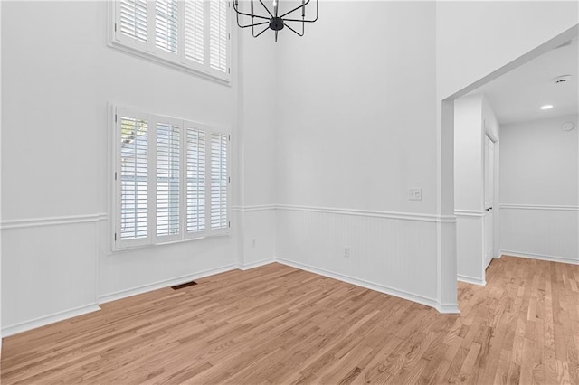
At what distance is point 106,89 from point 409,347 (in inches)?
151

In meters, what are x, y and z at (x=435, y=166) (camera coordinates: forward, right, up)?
(2.95, 1.54, 0.27)

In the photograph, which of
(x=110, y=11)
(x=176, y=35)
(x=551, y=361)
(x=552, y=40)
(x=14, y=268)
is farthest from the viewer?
(x=176, y=35)

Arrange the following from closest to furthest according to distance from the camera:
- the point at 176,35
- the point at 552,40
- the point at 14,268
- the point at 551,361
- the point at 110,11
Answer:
the point at 552,40 → the point at 551,361 → the point at 14,268 → the point at 110,11 → the point at 176,35

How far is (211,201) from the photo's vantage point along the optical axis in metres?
3.97

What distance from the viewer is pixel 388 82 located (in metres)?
3.33

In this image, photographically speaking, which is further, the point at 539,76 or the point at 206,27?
the point at 206,27

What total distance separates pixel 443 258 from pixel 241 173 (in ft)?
9.56

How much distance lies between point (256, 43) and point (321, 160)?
85.2 inches

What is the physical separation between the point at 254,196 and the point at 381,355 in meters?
2.92

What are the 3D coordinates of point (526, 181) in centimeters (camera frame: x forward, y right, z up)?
(530, 449, 21)

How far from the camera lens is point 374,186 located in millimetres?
3488

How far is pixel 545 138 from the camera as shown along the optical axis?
5090 millimetres

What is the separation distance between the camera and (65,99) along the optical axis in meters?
2.69

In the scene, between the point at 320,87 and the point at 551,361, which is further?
the point at 320,87

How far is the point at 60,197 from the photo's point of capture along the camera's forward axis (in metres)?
2.66

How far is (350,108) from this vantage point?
3.73m

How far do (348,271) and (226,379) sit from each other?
2269mm

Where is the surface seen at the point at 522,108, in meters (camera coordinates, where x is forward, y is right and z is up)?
(4.54, 3.77, 1.35)

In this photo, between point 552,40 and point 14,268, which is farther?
point 14,268

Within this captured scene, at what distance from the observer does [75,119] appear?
2750 mm

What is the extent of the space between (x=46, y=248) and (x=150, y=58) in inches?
92.1

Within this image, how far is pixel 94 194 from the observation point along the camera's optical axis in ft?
9.48
